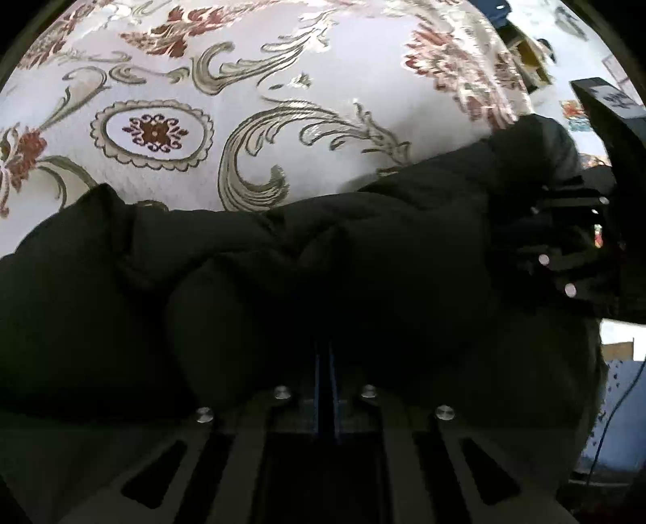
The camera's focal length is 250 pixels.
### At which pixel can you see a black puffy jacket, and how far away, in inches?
[263, 290], 4 inches

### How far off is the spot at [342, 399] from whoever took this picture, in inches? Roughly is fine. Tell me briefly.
Maybe 3 inches.

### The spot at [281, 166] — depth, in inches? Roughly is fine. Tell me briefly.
Looks like 5 inches.

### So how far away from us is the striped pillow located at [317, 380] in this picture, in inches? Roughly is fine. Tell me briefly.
I can't answer that: there isn't a striped pillow in the photo.

